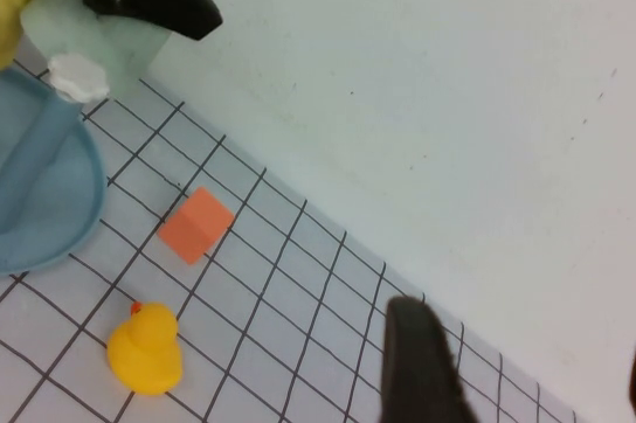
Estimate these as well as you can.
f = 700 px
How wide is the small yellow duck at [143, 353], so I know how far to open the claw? Close to 4.0 cm.
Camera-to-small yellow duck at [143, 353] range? I'd estimate 38.6 cm.
